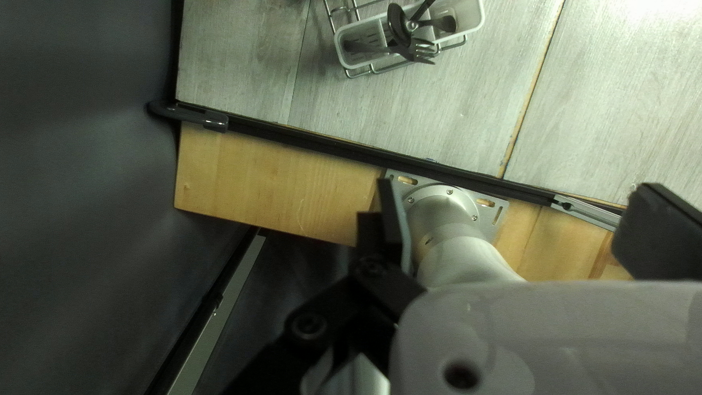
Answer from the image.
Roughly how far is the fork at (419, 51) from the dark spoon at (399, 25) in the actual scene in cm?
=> ~3.4 cm
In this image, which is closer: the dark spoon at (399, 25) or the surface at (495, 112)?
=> the dark spoon at (399, 25)
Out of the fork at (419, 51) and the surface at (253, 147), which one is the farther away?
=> the surface at (253, 147)
